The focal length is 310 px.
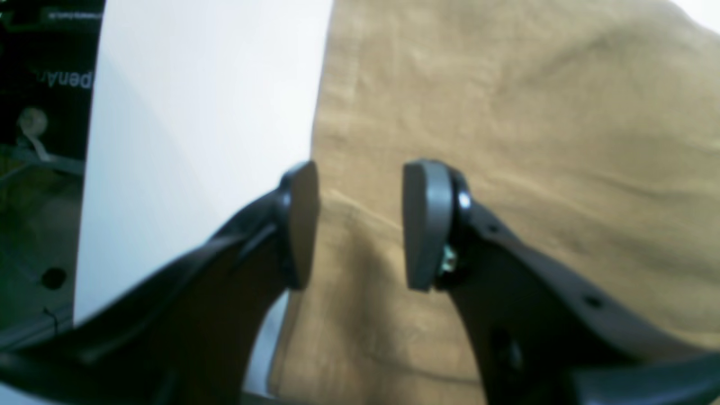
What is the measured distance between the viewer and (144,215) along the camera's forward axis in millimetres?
202

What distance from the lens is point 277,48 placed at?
188 millimetres

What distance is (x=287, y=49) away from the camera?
18.7 cm

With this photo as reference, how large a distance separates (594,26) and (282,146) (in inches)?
7.58

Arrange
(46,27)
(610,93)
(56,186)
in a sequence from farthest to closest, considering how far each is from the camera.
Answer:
(56,186)
(46,27)
(610,93)

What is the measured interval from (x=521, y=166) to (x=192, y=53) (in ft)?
0.71

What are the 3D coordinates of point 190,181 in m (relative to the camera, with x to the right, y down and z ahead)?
(-0.114, -0.016, 0.198)

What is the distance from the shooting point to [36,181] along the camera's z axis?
1.10 metres

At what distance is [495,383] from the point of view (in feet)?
0.25

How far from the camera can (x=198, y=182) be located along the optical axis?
0.20 meters

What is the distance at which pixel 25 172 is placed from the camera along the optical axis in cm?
110.2

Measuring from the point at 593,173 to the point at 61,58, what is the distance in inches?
40.51

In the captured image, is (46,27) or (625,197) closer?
(625,197)

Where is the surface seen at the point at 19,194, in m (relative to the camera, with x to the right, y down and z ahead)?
(-1.289, -0.040, 1.111)

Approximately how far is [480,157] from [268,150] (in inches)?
5.08

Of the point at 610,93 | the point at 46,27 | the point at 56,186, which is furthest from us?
the point at 56,186

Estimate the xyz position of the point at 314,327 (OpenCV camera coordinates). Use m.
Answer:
(-0.033, 0.078, 0.195)

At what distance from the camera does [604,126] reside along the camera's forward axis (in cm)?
17.2

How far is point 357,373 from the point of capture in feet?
0.64

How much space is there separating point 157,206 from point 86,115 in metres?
0.73

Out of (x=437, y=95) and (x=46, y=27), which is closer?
(x=437, y=95)

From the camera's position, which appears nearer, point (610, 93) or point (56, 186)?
point (610, 93)

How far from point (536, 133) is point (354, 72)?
0.370ft
